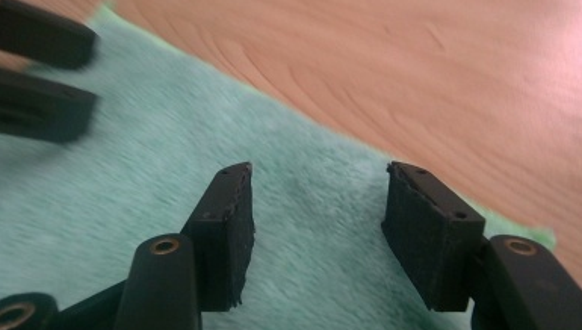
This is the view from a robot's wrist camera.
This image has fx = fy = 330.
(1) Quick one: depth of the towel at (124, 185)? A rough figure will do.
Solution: 0.13 m
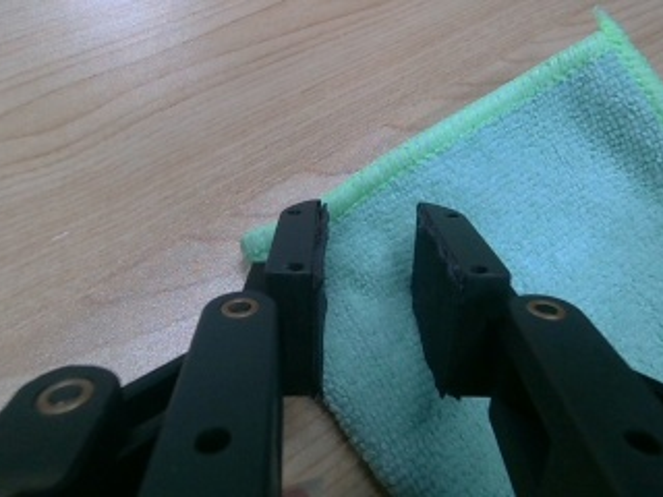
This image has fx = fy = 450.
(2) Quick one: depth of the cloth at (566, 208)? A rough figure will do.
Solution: 0.12 m
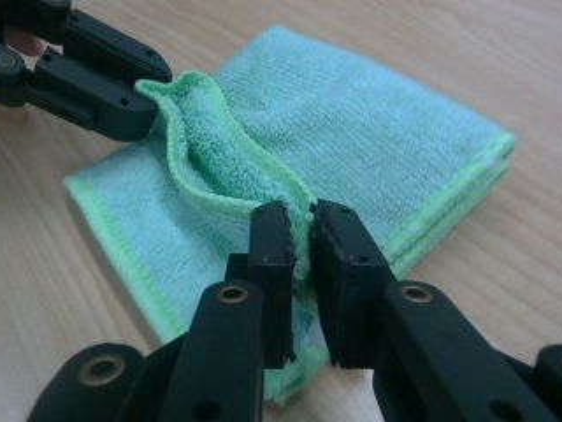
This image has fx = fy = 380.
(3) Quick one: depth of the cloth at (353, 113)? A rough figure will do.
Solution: 0.12 m
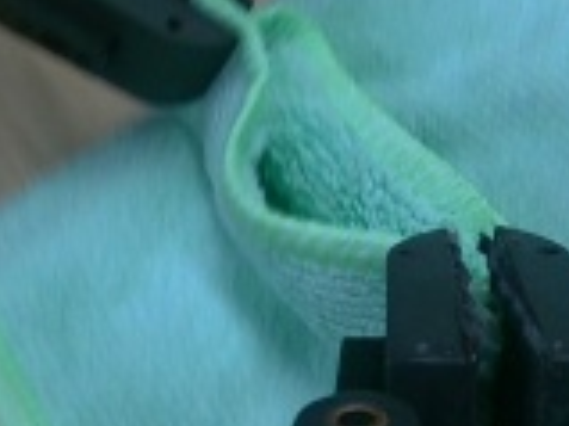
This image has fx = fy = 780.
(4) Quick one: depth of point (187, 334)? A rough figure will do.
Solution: 0.13 m
